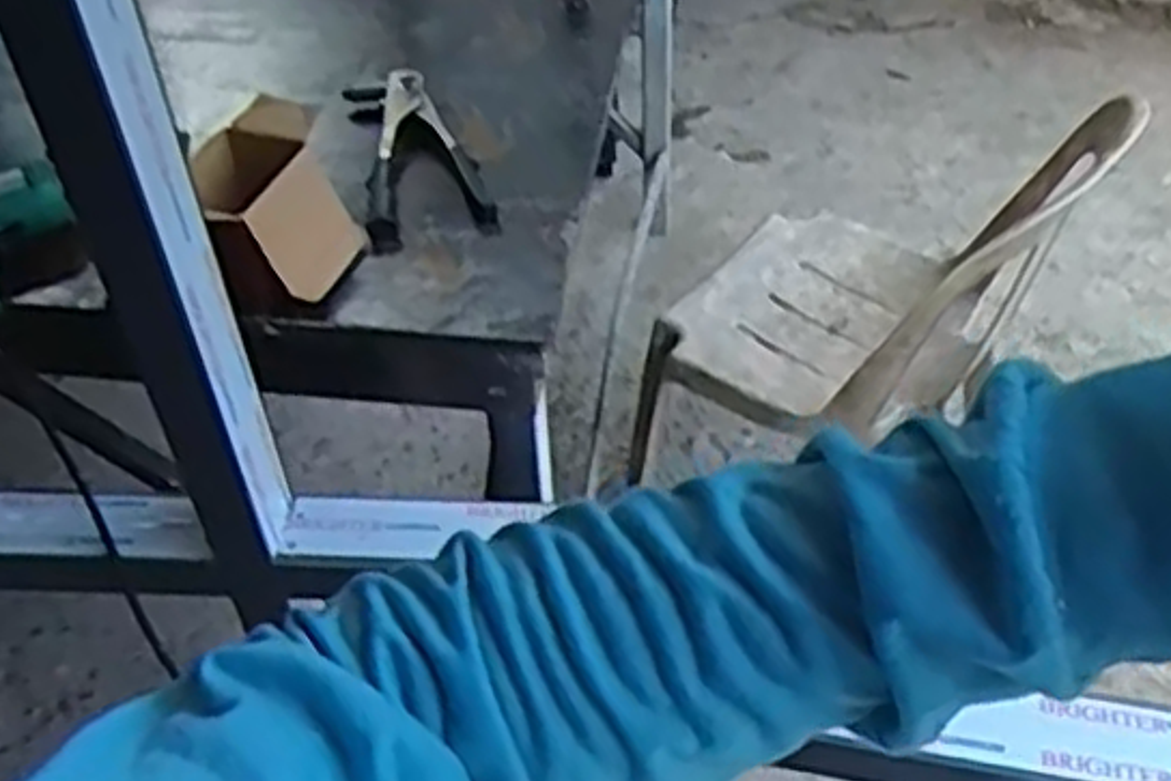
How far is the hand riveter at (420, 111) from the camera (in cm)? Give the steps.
Edge pixels: (362, 85), (396, 251)
Physical size ≈ 16.4 cm
Apparent size = √((396 - 362)² + (251 - 85)²) = 169 px
Focal length ≈ 1230 px
Distance = focal length · physical size / apparent size = 1230 · 16.4 / 169 = 119.4 cm
